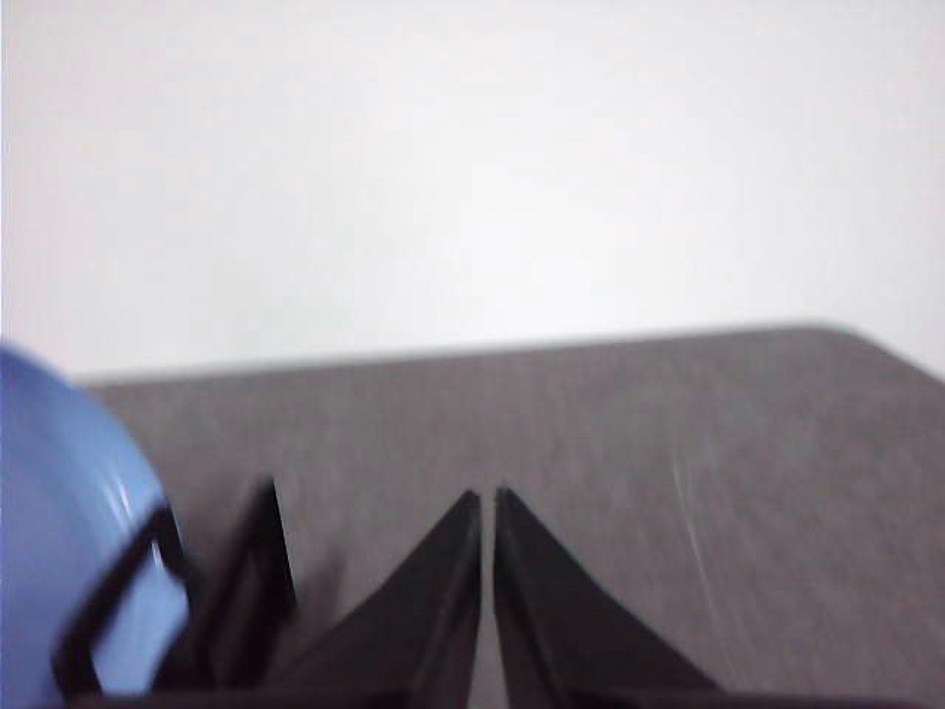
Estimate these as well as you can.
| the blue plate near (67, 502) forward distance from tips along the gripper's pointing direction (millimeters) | 188 |
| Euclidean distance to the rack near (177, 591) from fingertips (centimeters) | 28.3 |
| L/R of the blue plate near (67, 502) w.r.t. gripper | left |
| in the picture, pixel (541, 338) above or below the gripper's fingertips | above |
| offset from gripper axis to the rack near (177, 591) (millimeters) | 156 to the left and 165 down |
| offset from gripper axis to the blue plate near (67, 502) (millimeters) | 214 to the left and 124 down |
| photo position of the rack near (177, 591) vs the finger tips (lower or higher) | lower |
